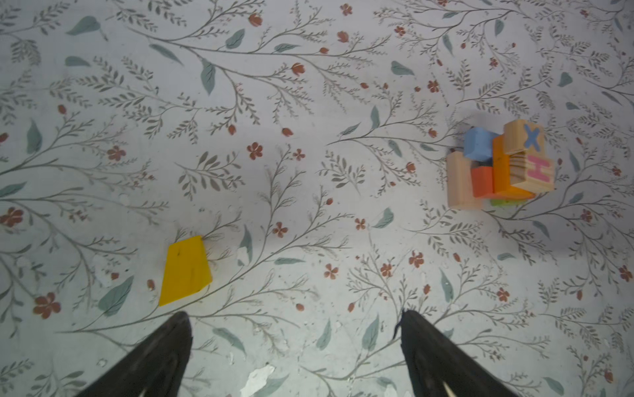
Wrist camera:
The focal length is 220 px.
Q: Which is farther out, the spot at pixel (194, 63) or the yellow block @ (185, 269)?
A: The spot at pixel (194, 63)
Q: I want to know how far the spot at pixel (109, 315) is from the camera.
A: 7.2 in
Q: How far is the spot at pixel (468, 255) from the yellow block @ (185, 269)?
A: 11.2 in
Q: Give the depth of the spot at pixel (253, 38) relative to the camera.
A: 10.0 in
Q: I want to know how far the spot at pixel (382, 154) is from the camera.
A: 9.9 in
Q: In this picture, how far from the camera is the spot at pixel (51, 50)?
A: 8.6 in
